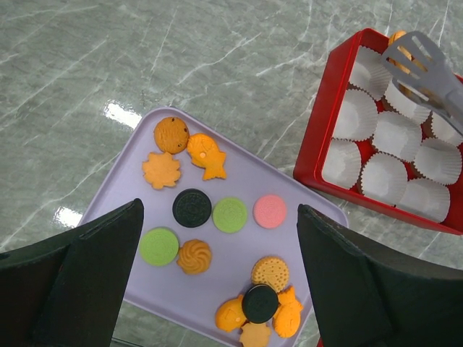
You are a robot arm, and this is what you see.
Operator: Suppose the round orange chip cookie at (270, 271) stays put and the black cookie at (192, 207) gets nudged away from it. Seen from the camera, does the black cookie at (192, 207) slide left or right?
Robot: left
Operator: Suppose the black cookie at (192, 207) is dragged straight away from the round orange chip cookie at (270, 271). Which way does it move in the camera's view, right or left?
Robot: left
